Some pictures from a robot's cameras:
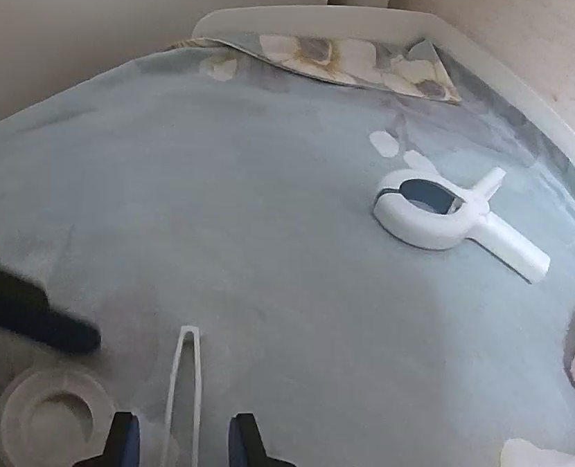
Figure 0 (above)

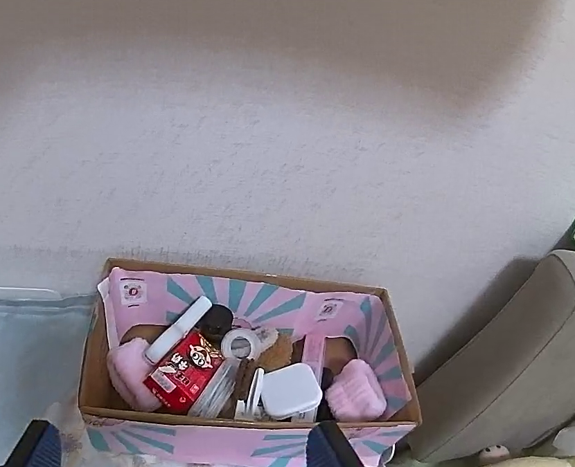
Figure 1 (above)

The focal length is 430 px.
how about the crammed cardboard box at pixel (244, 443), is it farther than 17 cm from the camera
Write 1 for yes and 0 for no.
1

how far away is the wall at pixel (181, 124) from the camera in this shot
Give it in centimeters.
35.3

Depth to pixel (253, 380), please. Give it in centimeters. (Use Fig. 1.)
42.2

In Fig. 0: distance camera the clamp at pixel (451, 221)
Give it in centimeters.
18.9

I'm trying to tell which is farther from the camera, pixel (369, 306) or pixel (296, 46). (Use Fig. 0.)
pixel (296, 46)

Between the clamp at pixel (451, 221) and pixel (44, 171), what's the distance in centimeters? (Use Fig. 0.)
19.9

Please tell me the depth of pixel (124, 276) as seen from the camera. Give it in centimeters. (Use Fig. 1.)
41.1

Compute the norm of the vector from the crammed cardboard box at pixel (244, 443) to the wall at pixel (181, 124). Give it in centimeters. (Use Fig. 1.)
28.4

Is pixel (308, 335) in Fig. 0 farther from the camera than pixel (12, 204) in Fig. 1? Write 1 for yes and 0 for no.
0

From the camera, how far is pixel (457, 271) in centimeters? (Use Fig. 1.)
53.8

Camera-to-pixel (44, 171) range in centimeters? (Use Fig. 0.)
19.1

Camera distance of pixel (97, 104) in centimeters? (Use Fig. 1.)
32.2

